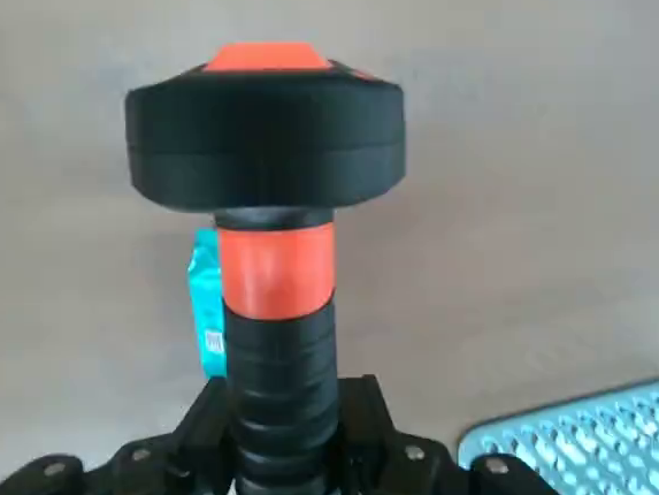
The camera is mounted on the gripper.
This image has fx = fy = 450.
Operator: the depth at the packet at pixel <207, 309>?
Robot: approx. 30.8 centimetres
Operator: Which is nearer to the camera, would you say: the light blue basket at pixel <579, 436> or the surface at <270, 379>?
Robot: the surface at <270, 379>
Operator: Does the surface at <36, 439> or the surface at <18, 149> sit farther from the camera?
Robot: the surface at <36, 439>
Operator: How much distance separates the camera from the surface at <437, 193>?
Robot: approx. 35.2 centimetres
